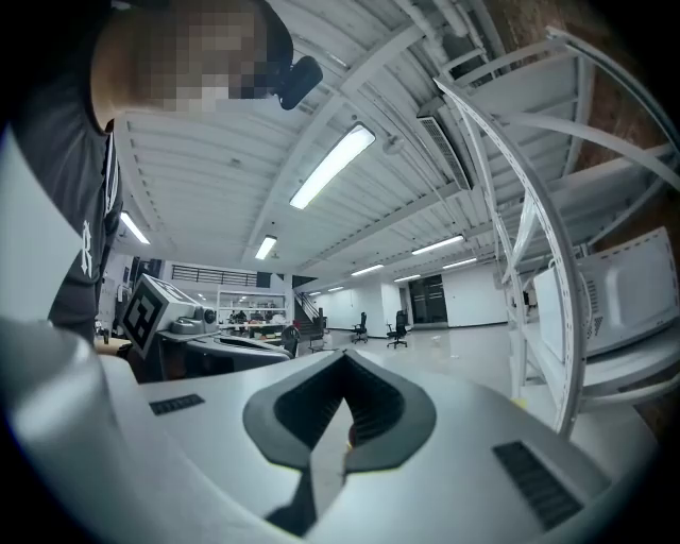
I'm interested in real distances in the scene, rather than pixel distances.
1. how far away is the spot at pixel (307, 345) from the spot at pixel (448, 373)
Tell me briefly.
Best guess: 416 cm.
2. How far does the spot at pixel (448, 373) lie from the point of view of this shot? Tell me briefly.
About 228 cm from the camera.
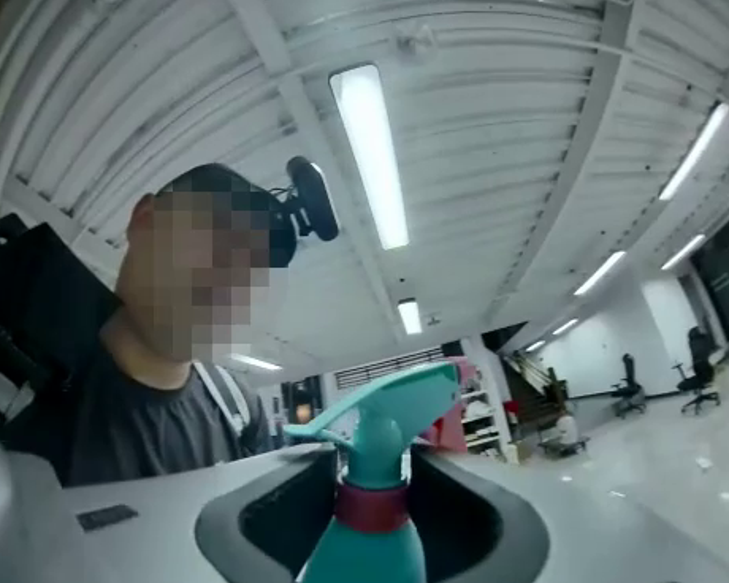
3. how far away is the spot at pixel (436, 213) from the spot at pixel (425, 255)
Tell me briefly.
Best guess: 60 cm.
4. How far does the spot at pixel (522, 124) lie from the point of view of this shot? Tell me briefly.
About 138 cm from the camera.
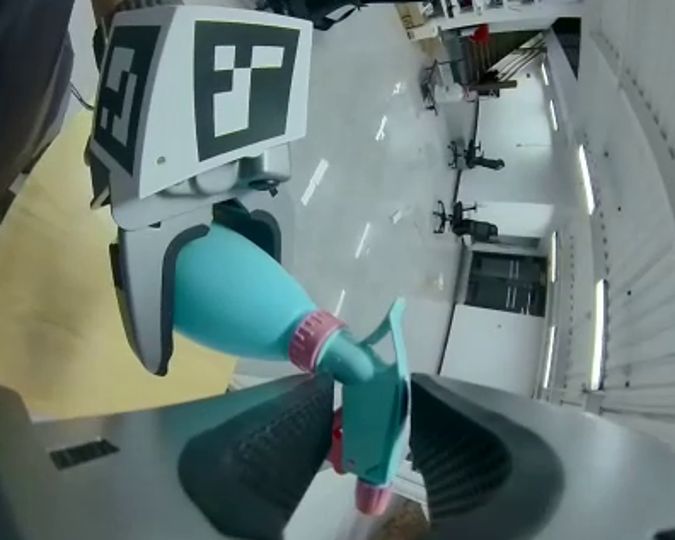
5. how far away is the spot at pixel (588, 275) from the spot at pixel (362, 150)
Tell me briefly.
Best guess: 413 cm.
6. How far does the spot at pixel (300, 160) lie from the point of view of this shot? Tell me briefly.
About 189 cm from the camera.
